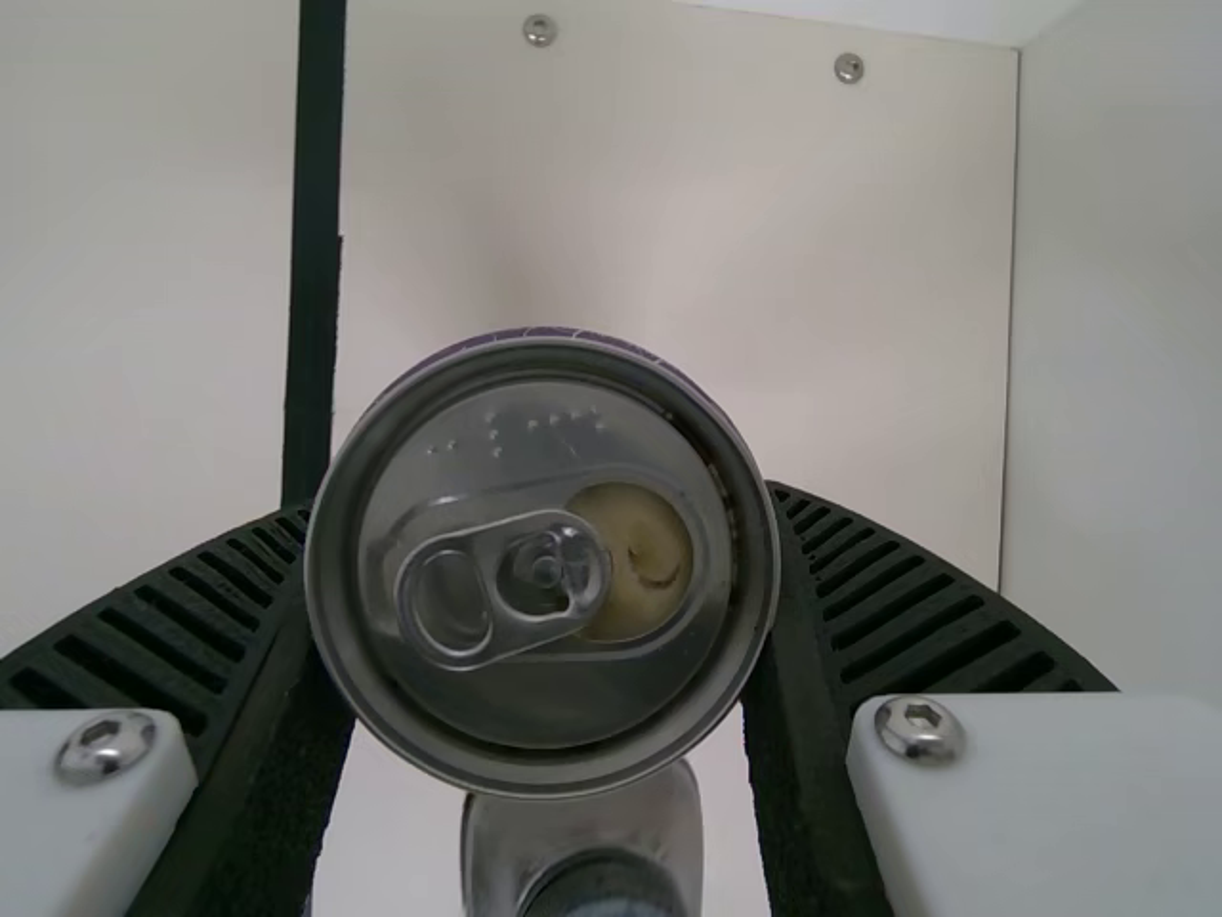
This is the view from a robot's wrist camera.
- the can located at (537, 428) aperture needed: 54mm
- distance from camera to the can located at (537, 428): 89mm
